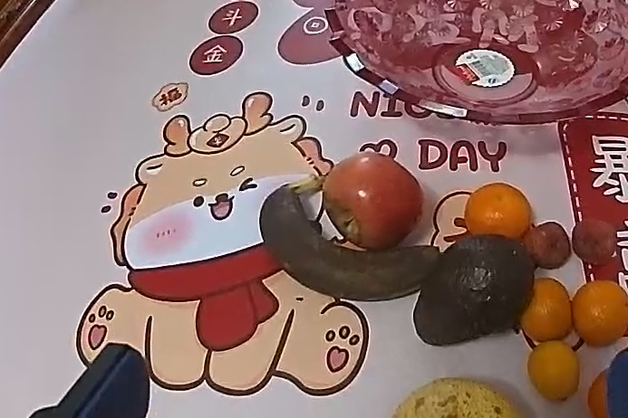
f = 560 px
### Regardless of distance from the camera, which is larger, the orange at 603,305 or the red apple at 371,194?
red apple

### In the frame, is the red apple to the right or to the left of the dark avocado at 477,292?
left

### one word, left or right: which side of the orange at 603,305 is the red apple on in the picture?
left

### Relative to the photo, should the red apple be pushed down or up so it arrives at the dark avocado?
down

